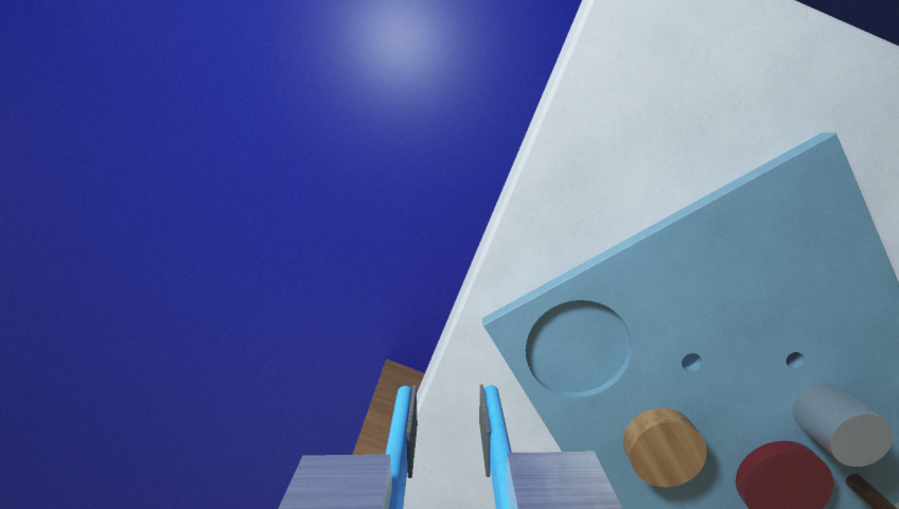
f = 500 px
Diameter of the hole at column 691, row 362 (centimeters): 1.0 cm
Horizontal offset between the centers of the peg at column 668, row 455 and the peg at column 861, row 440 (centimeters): 8.3 cm
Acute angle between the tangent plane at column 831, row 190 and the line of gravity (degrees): 90°
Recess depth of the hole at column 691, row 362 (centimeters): 0.6 cm
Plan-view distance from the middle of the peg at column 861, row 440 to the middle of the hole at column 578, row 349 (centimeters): 13.0 cm
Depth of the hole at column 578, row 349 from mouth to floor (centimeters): 0.5 cm
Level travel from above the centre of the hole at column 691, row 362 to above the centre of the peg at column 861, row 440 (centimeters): 7.3 cm
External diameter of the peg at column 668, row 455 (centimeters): 3.8 cm
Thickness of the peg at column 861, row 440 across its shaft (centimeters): 2.8 cm
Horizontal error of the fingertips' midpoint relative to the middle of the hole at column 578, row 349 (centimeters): 8.0 cm
